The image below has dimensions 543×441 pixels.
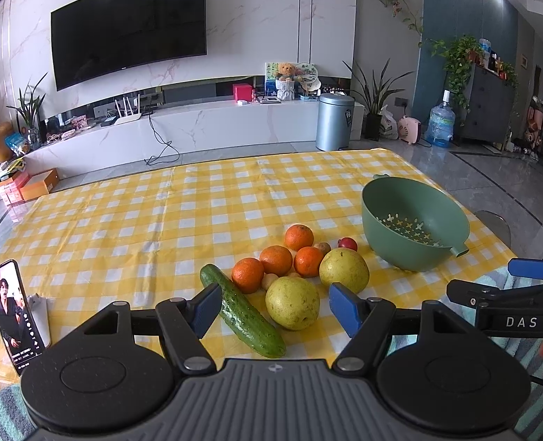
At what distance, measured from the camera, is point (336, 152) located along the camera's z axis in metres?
0.751

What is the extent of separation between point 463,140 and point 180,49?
3027 millimetres

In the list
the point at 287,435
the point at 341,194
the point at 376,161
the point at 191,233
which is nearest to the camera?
the point at 287,435

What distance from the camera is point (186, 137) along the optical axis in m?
1.722

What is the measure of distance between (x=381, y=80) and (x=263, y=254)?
2.167 metres

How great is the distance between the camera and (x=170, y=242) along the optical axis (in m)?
0.428

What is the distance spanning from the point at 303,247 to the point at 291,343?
15.7 cm

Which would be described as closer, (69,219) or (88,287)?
(88,287)

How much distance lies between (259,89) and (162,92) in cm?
76.9

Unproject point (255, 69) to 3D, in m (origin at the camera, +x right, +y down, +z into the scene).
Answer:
(-0.126, -1.175, 1.779)

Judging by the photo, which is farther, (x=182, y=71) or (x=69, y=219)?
(x=182, y=71)

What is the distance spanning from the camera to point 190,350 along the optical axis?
66mm

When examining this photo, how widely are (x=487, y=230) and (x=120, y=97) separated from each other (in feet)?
7.396

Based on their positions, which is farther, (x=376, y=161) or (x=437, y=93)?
(x=437, y=93)

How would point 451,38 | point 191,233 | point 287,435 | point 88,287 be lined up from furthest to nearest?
point 451,38 > point 191,233 > point 88,287 > point 287,435

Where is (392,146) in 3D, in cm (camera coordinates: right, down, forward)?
(104.5, -64.8, 201.5)

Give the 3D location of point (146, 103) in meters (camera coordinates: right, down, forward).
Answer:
(-0.958, -0.896, 1.687)

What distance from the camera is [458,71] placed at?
1.827 metres

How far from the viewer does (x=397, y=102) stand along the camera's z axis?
2195 millimetres

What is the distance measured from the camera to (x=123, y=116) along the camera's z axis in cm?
165.6

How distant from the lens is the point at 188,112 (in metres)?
1.630

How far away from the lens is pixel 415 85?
2.091m

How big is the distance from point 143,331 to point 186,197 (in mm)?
484
